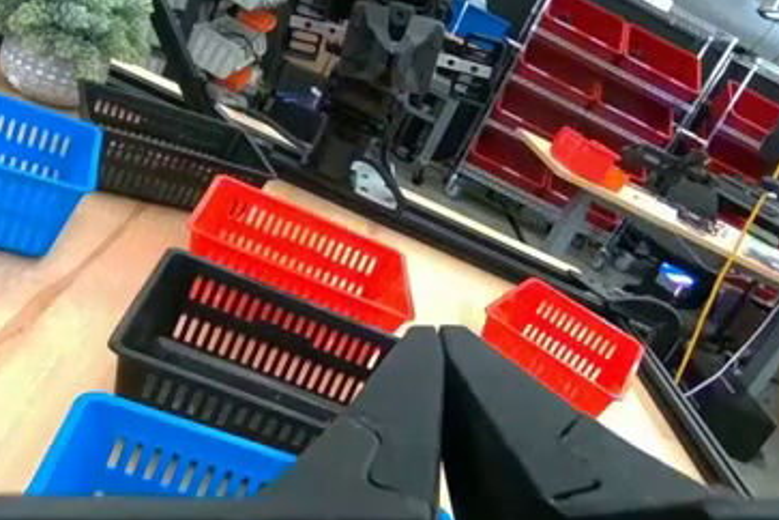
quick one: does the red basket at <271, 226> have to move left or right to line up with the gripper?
right
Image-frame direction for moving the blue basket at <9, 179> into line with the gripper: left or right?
right
